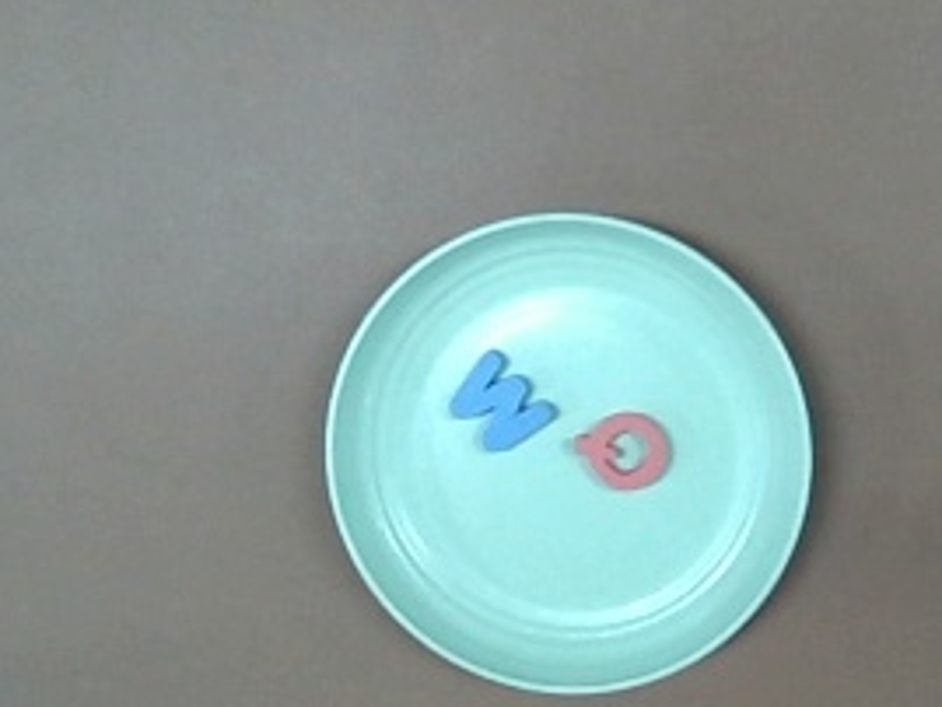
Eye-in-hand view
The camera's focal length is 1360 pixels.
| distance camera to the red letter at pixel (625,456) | 57 cm |
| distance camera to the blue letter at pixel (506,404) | 57 cm |
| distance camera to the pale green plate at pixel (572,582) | 58 cm |
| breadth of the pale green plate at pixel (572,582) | 20 cm |
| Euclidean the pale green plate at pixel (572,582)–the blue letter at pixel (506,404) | 8 cm |
